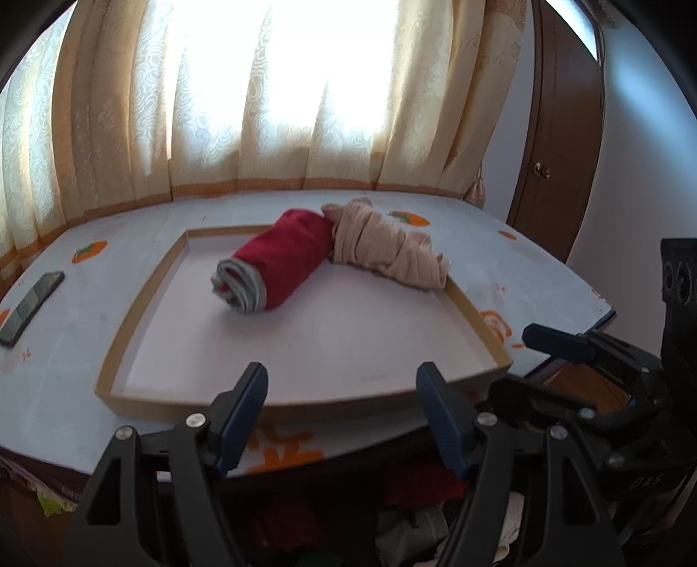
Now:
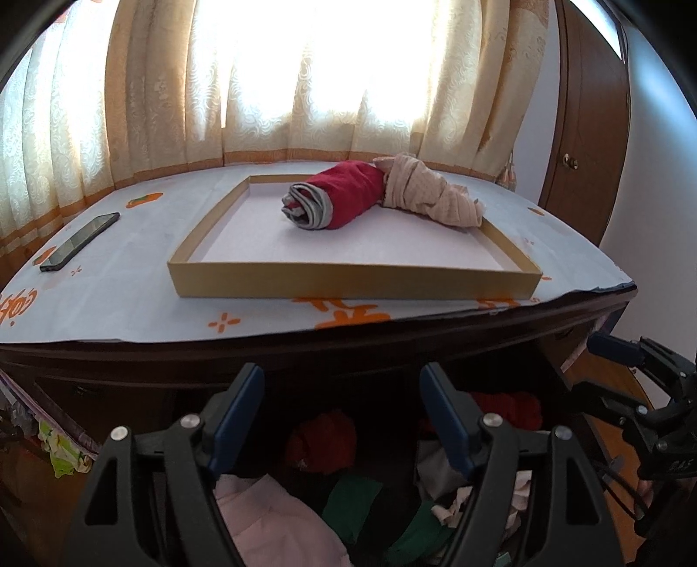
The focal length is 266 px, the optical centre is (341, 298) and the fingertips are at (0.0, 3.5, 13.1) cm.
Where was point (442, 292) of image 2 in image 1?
[389, 406]
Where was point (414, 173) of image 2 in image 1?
[367, 228]
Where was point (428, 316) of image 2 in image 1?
[366, 447]
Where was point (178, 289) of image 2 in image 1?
[111, 408]
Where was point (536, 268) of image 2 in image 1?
[507, 354]
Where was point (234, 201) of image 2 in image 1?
[168, 270]
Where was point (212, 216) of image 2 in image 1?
[141, 301]
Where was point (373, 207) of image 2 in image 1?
[320, 265]
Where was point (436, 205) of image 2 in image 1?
[392, 265]
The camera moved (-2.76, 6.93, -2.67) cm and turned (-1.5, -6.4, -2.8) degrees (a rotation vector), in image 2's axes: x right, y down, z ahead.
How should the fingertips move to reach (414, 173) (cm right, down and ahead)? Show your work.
Same point in image 1: (367, 228)
Lens distortion: too large to triangulate
Depth by eye ≈ 27.1 cm
Right of the camera ≈ 8.4 cm
Down from the camera ≈ -14.2 cm
From the fingertips = (right, down, depth) - fingertips = (8.4, -14.2, 27.1) - (0.0, 3.5, 13.1) = (8.4, -17.7, 14.0) cm
Between the fingers? no
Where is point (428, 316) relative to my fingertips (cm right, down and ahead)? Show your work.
Same point in image 1: (366, 447)
Lens distortion: too large to triangulate
Depth by eye ≈ 16.3 cm
Right of the camera ≈ 5.5 cm
Down from the camera ≈ 1.2 cm
From the fingertips = (right, down, depth) - fingertips = (5.5, 1.2, 16.3) - (0.0, 3.5, 13.1) = (5.5, -2.3, 3.2) cm
Between the fingers? no
